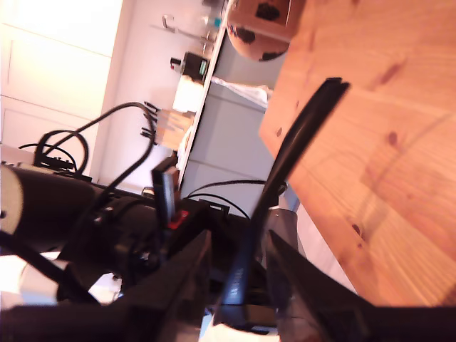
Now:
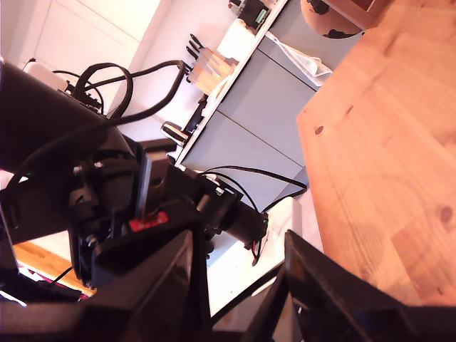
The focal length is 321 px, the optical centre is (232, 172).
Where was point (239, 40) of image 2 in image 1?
[190, 94]
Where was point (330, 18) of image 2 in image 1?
[259, 43]
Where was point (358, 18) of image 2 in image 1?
[281, 33]
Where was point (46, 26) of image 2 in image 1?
[5, 134]
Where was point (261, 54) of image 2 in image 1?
[213, 98]
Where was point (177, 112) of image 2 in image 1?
hidden
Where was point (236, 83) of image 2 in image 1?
[198, 130]
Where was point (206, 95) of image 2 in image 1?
[175, 151]
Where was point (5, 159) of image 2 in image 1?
moved
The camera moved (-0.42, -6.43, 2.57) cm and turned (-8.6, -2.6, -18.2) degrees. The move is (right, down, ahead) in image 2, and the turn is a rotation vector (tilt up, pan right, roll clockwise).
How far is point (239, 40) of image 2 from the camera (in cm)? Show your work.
Match in image 1: (190, 94)
Lens distortion: small
Without the rotation = (190, 94) rotated by (8.6, 2.6, 18.2) degrees = (238, 34)
Disparity in y = 34 - 40 = -6 px, too small to triangulate
Estimated depth ~ 224.2 cm
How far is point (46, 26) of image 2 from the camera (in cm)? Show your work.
Match in image 1: (5, 134)
Lens distortion: small
Without the rotation = (5, 134) rotated by (8.6, 2.6, 18.2) degrees = (47, 18)
Disparity in y = 18 - 26 = -8 px, too small to triangulate
Estimated depth ~ 216.0 cm
